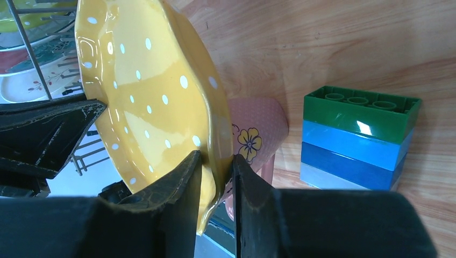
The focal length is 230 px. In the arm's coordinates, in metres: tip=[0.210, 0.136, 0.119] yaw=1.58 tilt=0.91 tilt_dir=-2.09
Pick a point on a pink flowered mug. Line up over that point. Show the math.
Pink flowered mug: at (253, 135)
Where the gripper would land: (243, 141)
Offset right in the image ≈ -0.006 m, after correcting for the viewing angle (in raw pixels, the point is right of the landing spot)
Offset up in the image ≈ -0.003 m
Image right, in the arm's axes = (cos(yaw), sin(yaw)) = (cos(1.58), sin(1.58)) = (-0.009, 1.000)
Image up, in the arm's axes = (-sin(yaw), cos(yaw)) = (-1.000, -0.009)
Move = offset right × image right + offset up × image up = -0.006 × (-0.009, 1.000) + (-0.003) × (-1.000, -0.009) = (0.003, -0.006) m
Target = tip + move = (0.210, 0.136) + (0.003, -0.006) = (0.213, 0.130) m
Length of the move = √(0.003² + (-0.006)²) = 0.007 m
Already lined up (within 0.02 m)? 0.007 < 0.02, so yes
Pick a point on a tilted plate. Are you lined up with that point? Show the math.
Tilted plate: at (145, 91)
Where the gripper would land: (243, 141)
Offset right in the image ≈ -0.072 m
Offset up in the image ≈ 0.029 m
Image right, in the arm's axes = (cos(yaw), sin(yaw)) = (cos(1.58), sin(1.58)) = (-0.009, 1.000)
Image up, in the arm's axes = (-sin(yaw), cos(yaw)) = (-1.000, -0.009)
Move = offset right × image right + offset up × image up = -0.072 × (-0.009, 1.000) + 0.029 × (-1.000, -0.009) = (-0.028, -0.072) m
Target = tip + move = (0.210, 0.136) + (-0.028, -0.072) = (0.182, 0.064) m
Length of the move = √((-0.028)² + (-0.072)²) = 0.077 m
Lined up (within 0.02 m)? 0.077 ≥ 0.02, so no
